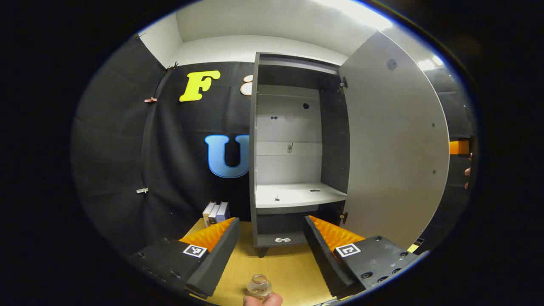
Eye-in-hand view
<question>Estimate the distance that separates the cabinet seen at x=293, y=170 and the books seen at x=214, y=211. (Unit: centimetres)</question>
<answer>44.0 centimetres</answer>
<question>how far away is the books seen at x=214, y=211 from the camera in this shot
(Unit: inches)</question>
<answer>18.8 inches</answer>
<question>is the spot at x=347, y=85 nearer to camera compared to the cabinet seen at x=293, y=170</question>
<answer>Yes</answer>
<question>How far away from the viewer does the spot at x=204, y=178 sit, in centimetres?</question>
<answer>76.5 centimetres</answer>
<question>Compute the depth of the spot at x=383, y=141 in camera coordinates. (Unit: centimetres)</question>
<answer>27.8 centimetres</answer>
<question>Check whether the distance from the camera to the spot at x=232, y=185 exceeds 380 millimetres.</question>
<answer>Yes</answer>
